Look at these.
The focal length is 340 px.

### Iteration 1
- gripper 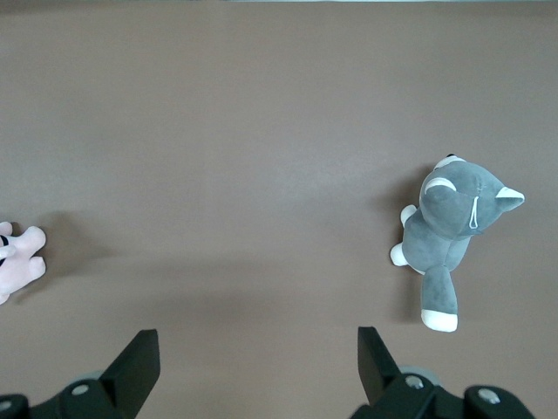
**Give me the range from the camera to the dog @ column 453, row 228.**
49.5 centimetres

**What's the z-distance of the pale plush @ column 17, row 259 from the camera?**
55.0 centimetres

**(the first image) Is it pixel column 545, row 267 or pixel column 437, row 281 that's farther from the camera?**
Pixel column 545, row 267


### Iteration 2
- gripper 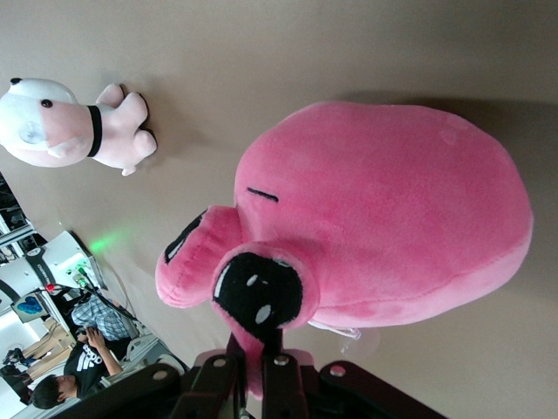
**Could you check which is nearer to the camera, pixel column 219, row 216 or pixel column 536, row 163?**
Pixel column 219, row 216


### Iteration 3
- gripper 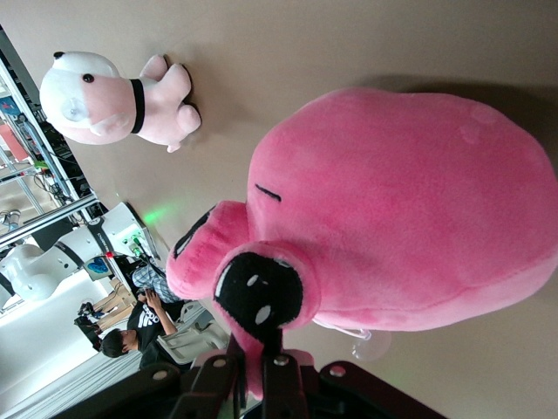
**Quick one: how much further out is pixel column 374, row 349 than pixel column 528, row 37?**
27.8 centimetres

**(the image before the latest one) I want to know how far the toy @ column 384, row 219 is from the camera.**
16.3 centimetres

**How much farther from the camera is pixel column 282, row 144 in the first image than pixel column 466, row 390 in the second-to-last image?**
25.5 centimetres

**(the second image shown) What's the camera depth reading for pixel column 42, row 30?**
59.1 centimetres

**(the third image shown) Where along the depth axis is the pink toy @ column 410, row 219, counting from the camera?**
14.8 centimetres

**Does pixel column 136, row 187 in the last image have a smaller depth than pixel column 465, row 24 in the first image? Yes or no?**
No

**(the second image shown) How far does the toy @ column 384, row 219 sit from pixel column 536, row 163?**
14.4 centimetres

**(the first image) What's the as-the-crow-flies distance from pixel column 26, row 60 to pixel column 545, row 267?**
102.9 centimetres

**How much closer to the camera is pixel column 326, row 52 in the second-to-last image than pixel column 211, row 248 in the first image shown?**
33.1 centimetres

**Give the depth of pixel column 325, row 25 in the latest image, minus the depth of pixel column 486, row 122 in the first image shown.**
-35.4 centimetres

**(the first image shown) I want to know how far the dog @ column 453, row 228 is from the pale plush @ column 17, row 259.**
69.3 centimetres

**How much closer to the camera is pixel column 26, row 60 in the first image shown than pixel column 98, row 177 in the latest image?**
77.5 centimetres

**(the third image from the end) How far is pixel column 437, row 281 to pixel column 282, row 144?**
34.8 centimetres

